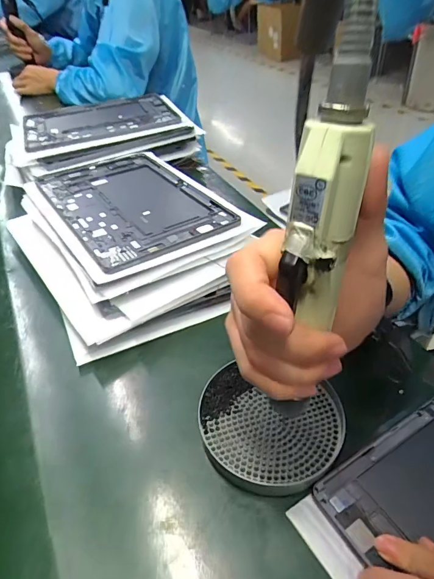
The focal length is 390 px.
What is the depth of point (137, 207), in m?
0.497
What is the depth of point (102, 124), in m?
0.685
